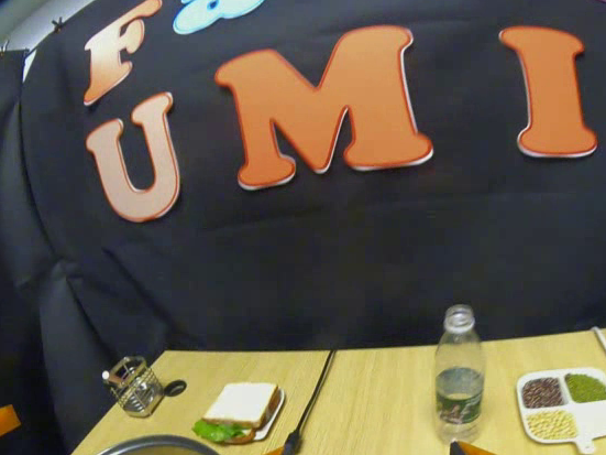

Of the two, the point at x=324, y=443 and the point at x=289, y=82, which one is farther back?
the point at x=289, y=82
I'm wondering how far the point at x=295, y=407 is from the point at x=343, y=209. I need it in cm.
roughly 33.7 cm
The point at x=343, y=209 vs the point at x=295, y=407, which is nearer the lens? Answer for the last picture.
the point at x=295, y=407
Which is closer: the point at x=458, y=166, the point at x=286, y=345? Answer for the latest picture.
the point at x=458, y=166
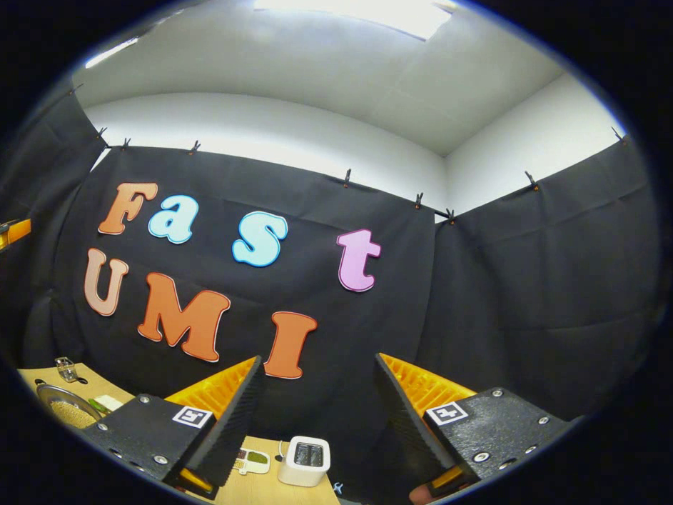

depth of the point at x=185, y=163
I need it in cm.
roughly 76.9 cm
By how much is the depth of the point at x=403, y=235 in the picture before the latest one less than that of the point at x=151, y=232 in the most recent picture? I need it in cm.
14.0 cm
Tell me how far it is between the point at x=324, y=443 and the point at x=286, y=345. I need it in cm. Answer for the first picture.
roughly 34.7 cm
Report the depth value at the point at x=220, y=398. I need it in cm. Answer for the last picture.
roughly 8.2 cm
